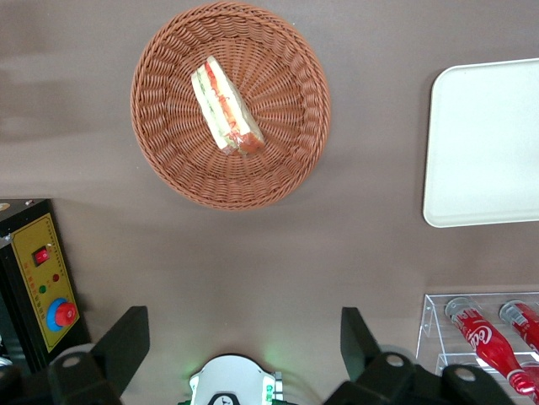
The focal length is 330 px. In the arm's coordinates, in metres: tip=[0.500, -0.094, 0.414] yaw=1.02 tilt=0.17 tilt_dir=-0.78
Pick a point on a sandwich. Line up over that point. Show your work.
Sandwich: pixel (234, 130)
Spot straight below the gripper: (272, 161)
Gap right in the picture ≈ -0.044 m
Gap up in the picture ≈ 0.061 m
Picture right, in the arm's axes = (cos(yaw), sin(yaw)) = (cos(1.02), sin(1.02)) = (0.523, 0.852)
Picture up, in the arm's axes = (-sin(yaw), cos(yaw)) = (-0.852, 0.523)
Move = gap right * picture right + gap up * picture up = -0.044 * (0.523, 0.852) + 0.061 * (-0.852, 0.523) = (-0.075, -0.006) m
Target = tip + move = (0.500, -0.094) + (-0.075, -0.006) = (0.425, -0.100) m
Distance to move = sqrt((-0.075)^2 + (-0.006)^2) = 0.075 m
Already lined up (within 0.02 m)? 0.075 >= 0.02, so no
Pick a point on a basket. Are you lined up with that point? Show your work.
Basket: pixel (274, 67)
Spot straight below the gripper: (272, 161)
Gap right in the picture ≈ 0.004 m
Gap up in the picture ≈ 0.142 m
Picture right, in the arm's axes = (cos(yaw), sin(yaw)) = (cos(1.02), sin(1.02)) = (0.523, 0.852)
Picture up, in the arm's axes = (-sin(yaw), cos(yaw)) = (-0.852, 0.523)
Move = gap right * picture right + gap up * picture up = 0.004 * (0.523, 0.852) + 0.142 * (-0.852, 0.523) = (-0.119, 0.078) m
Target = tip + move = (0.500, -0.094) + (-0.119, 0.078) = (0.381, -0.016) m
Distance to move = sqrt((-0.119)^2 + 0.078^2) = 0.142 m
Lined up (within 0.02 m)? 0.142 >= 0.02, so no
